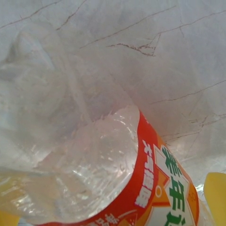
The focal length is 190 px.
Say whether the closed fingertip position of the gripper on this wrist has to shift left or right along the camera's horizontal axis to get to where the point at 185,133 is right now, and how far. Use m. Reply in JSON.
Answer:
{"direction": "right", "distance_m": 0.038}

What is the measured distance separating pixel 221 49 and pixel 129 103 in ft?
0.158

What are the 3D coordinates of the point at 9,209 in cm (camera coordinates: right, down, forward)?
(-4.1, 3.9, 7.3)

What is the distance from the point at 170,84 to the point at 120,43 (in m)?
0.031

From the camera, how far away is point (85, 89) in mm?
91

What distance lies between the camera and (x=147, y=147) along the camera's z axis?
2.87 inches

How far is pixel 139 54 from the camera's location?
85 millimetres

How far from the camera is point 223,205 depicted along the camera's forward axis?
0.079m

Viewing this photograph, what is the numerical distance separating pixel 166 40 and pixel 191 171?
0.075 m

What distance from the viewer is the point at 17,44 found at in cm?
8.4

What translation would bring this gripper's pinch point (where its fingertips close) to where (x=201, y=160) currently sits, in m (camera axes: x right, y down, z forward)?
(0.050, -0.008, 0.013)

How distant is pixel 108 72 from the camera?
88 mm

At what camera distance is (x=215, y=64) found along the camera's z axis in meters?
0.086

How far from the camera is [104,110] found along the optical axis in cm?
9.3

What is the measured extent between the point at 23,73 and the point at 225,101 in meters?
0.100

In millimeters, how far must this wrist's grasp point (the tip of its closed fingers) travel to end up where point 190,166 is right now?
47

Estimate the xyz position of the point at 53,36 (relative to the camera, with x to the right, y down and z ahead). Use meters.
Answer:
(-0.027, -0.034, 0.083)

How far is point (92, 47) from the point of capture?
0.084m

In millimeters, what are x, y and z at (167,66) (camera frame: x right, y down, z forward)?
(25, -22, 87)

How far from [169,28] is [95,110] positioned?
5.0 cm

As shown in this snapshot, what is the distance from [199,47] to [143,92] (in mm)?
32
